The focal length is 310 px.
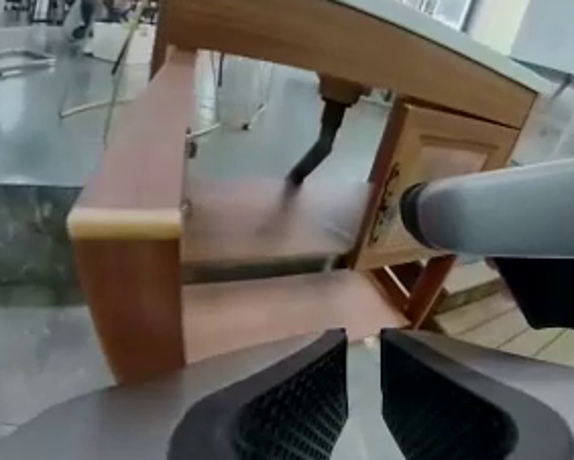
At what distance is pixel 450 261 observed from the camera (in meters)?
0.59

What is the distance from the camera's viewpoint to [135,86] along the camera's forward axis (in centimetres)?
134.7

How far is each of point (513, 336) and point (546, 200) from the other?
970mm

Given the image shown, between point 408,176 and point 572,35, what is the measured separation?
2509mm

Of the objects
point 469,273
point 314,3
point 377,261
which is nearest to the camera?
point 314,3

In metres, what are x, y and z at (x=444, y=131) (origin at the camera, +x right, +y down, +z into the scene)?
(0.218, -0.136, 0.373)

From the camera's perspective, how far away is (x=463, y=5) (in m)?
2.45

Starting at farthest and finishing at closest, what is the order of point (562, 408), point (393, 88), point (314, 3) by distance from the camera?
point (393, 88)
point (314, 3)
point (562, 408)

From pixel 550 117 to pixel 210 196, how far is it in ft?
7.76

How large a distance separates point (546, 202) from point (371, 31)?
275 millimetres

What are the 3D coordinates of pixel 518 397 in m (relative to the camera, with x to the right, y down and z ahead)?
(0.048, 0.040, 0.052)

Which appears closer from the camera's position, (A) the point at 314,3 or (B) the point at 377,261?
(A) the point at 314,3

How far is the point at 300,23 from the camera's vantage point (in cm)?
24.2

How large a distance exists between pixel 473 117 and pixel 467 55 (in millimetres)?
109

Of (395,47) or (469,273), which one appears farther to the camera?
(469,273)

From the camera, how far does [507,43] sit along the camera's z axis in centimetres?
206.0

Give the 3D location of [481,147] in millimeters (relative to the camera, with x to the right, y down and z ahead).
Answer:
(312, -129, 417)

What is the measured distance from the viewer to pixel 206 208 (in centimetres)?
51.5

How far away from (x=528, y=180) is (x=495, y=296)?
106.8 centimetres

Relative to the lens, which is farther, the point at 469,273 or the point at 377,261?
the point at 469,273

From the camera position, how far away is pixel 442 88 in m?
0.33

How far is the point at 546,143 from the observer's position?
5.390 ft

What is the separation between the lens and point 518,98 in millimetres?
367
